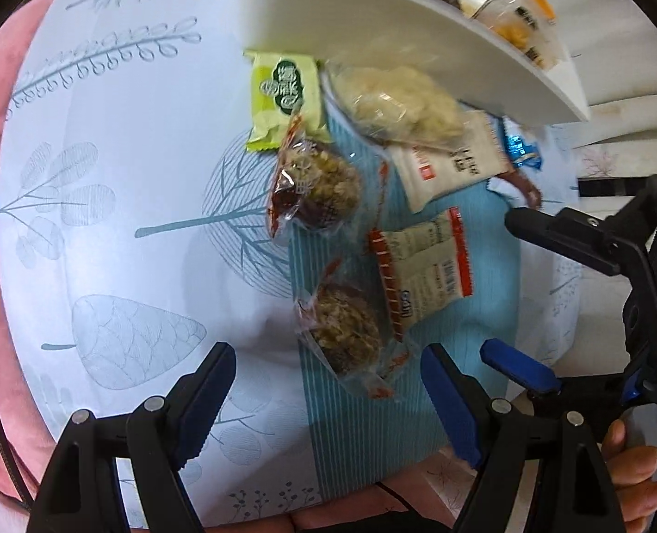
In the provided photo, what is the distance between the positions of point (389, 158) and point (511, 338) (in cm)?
22.5

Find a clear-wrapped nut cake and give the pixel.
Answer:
[343,324]

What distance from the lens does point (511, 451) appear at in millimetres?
50

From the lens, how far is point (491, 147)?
19.5 centimetres

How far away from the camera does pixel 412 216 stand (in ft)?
0.618

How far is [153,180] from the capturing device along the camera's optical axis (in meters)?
0.128

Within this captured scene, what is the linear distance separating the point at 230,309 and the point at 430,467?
254 millimetres

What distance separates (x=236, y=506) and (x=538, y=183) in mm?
437

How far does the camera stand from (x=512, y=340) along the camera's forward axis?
253mm

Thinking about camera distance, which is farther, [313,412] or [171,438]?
[313,412]

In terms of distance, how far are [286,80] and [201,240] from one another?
0.101 metres

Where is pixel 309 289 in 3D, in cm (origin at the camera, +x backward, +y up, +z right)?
(-16.5, -1.3, -1.1)

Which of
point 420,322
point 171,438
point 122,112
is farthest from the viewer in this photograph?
point 420,322

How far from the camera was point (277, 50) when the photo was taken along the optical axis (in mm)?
129

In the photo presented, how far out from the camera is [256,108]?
133 millimetres

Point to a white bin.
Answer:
(396,28)

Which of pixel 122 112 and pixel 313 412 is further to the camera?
pixel 313 412

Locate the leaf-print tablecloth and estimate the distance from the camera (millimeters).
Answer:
(118, 190), 120 millimeters

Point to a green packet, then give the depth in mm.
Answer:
(285,97), 134 mm

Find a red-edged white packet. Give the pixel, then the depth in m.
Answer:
(424,269), 0.175 m

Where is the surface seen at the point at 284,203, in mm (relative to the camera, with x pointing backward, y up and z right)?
(-123, 28, -19)

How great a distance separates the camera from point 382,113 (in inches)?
4.98
